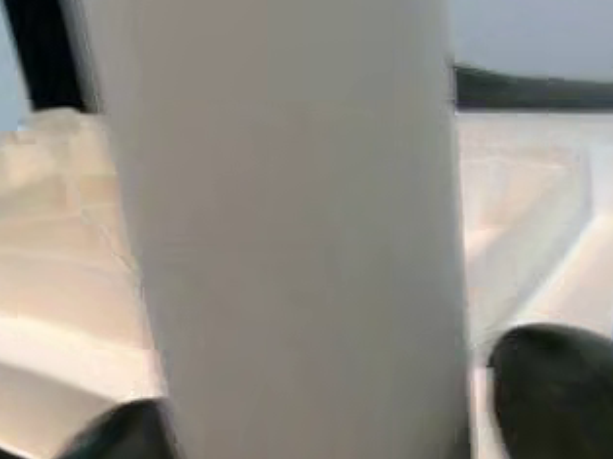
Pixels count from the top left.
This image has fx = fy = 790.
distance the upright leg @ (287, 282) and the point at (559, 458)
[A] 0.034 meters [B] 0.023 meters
A

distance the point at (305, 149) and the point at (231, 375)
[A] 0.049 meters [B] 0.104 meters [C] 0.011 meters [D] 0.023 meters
D

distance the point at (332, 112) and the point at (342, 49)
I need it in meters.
0.005 meters.

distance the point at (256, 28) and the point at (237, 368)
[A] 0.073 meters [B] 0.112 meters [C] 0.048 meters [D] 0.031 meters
D

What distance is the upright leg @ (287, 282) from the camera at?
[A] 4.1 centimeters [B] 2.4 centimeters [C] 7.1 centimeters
C

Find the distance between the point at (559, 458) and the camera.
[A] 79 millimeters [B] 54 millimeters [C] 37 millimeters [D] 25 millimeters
A

